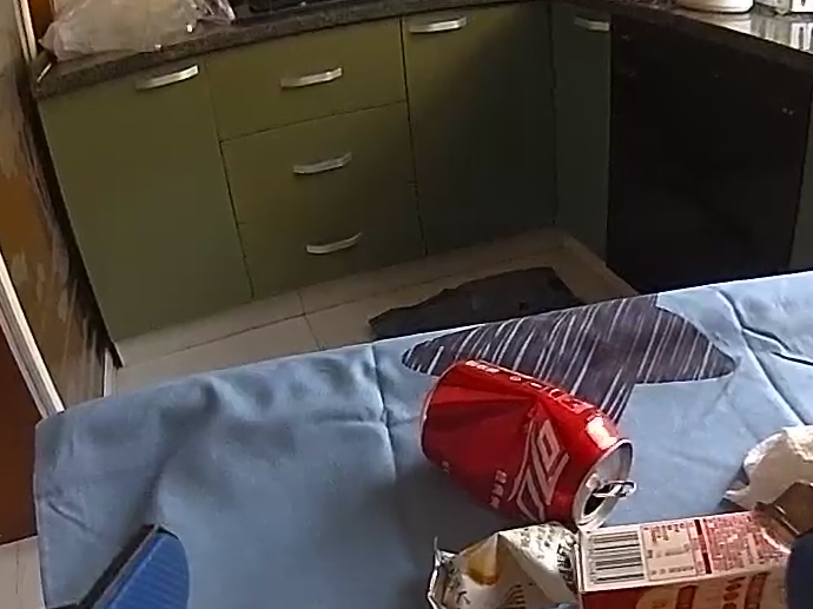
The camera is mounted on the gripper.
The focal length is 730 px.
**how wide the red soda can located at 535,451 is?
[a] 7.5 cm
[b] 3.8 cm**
[a]

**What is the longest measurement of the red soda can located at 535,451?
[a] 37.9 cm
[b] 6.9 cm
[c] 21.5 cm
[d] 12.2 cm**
[d]

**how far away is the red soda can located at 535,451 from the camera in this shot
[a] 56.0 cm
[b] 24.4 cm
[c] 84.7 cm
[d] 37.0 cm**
[d]

